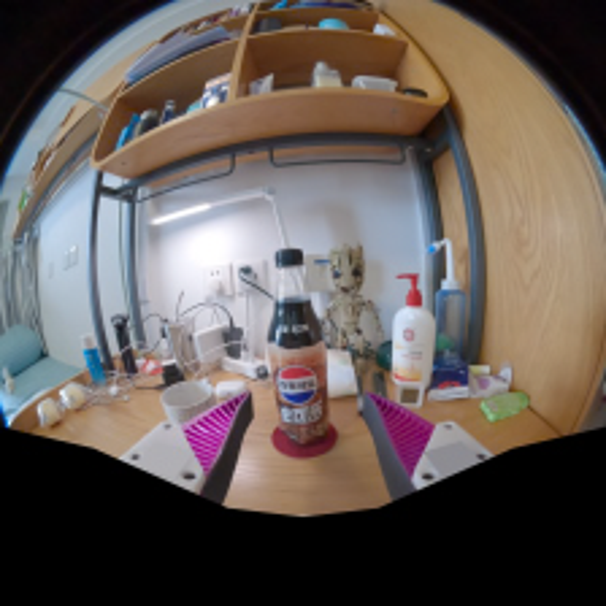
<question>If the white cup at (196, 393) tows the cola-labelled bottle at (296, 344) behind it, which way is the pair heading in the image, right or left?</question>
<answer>Left.</answer>
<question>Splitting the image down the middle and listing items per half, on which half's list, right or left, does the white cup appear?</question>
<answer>Left.</answer>
